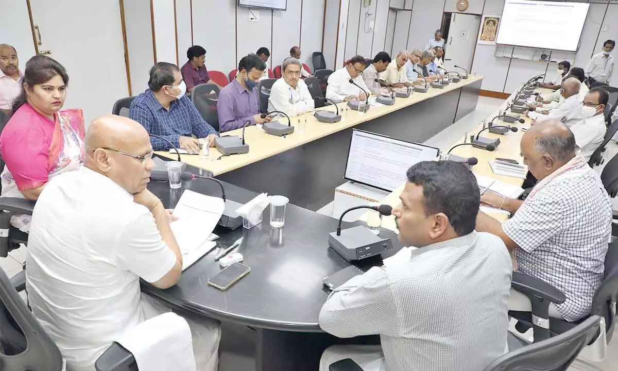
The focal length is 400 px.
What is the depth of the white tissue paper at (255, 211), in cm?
159.2
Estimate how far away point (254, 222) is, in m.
1.599
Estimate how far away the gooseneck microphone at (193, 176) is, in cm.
190.6
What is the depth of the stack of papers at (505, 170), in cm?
262.7
